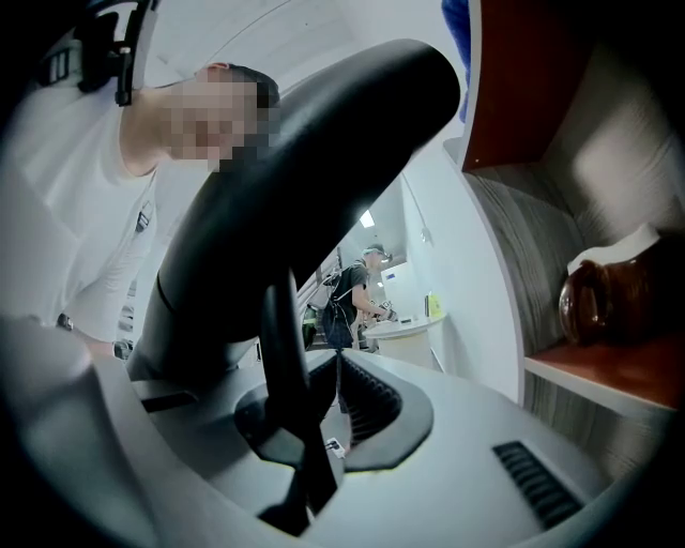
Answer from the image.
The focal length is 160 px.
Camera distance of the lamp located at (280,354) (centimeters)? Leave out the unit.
6.0
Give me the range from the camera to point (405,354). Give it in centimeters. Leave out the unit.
73.3
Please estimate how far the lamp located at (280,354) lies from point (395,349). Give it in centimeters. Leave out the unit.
83.5
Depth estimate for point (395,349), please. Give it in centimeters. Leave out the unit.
75.4
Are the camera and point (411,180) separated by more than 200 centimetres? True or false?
False.
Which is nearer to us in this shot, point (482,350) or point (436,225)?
point (482,350)
